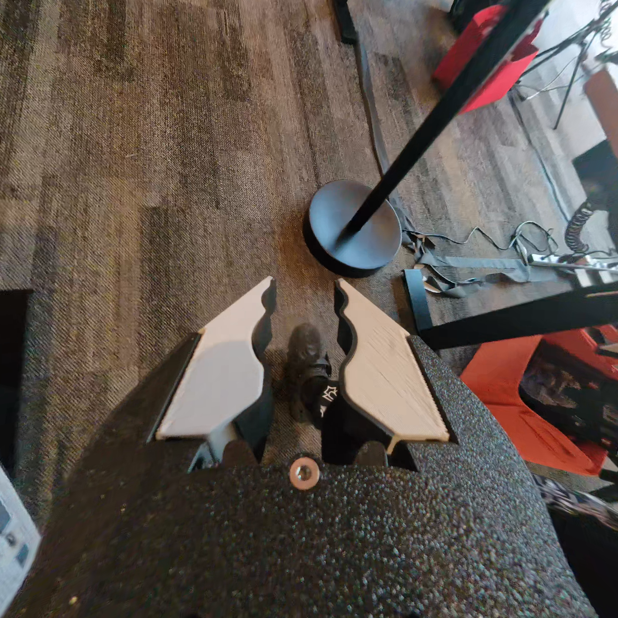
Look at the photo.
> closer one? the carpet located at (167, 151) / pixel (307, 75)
Looking at the carpet located at (167, 151) and pixel (307, 75), the camera sits closer to the carpet located at (167, 151).
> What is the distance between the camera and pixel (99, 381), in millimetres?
The camera sees pixel (99, 381) at a depth of 677mm.
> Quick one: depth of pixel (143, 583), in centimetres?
Pixel (143, 583) sits 3.9cm from the camera.
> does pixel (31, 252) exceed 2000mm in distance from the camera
nope
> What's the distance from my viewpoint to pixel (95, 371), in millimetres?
Pixel (95, 371) appears at a camera distance of 680mm.
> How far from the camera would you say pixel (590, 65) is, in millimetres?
In camera coordinates, pixel (590, 65) has a depth of 2073mm.
